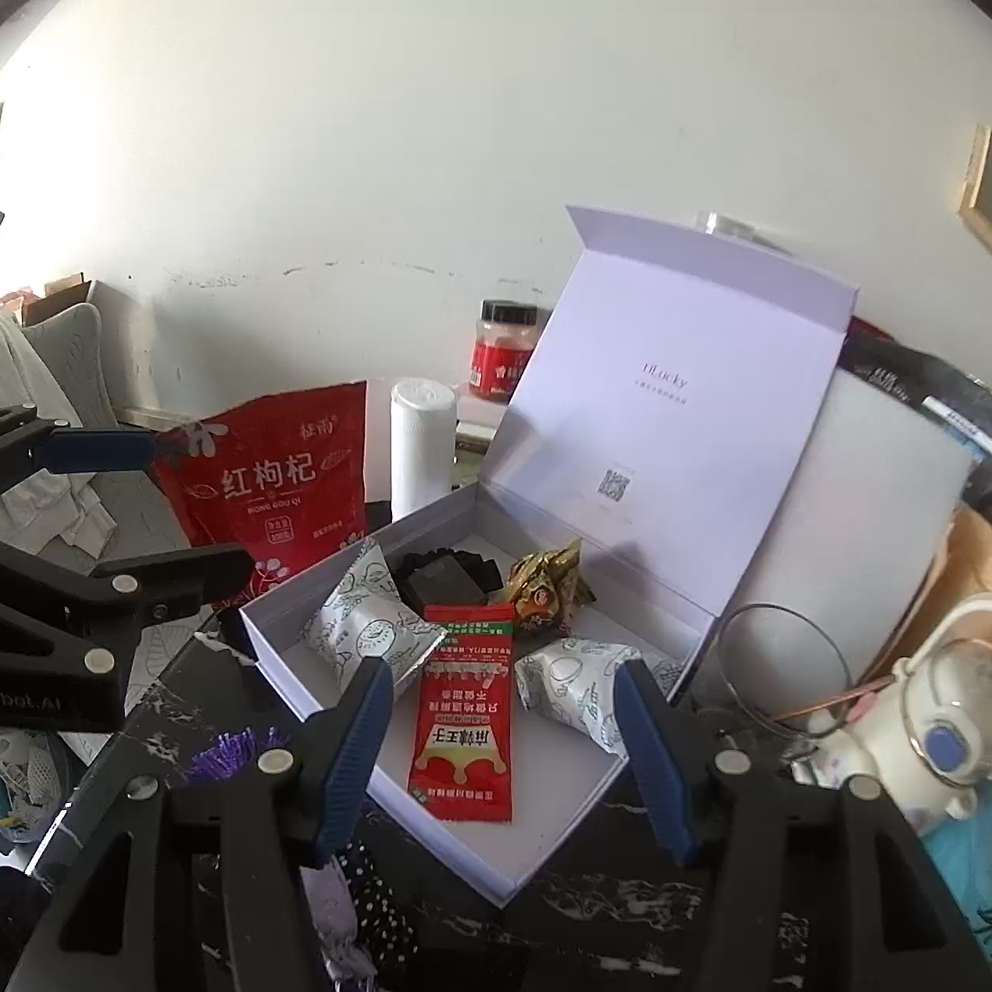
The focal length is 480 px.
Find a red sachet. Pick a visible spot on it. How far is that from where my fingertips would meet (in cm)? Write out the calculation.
Where the fingertips would meet: pixel (504, 672), depth ≈ 12.9 cm
Red sachet: pixel (462, 727), depth ≈ 26.4 cm
Forward = object depth - fingertip depth = 26.4 - 12.9 = 13.5 cm
Right of the fingertips ≈ -2.3 cm
Down from the fingertips ≈ 7.2 cm
Total distance = √(forward² + right² + down²) = √(13.5² + (-2.3)² + 7.2²) = 15.5 cm
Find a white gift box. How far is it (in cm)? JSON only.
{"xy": [537, 826], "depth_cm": 23.8}
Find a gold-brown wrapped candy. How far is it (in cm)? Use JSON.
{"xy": [544, 590], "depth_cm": 30.1}
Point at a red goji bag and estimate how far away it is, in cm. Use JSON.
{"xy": [271, 477], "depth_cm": 29.3}
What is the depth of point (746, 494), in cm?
29.6
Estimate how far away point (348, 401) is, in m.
0.299
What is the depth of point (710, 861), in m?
0.060
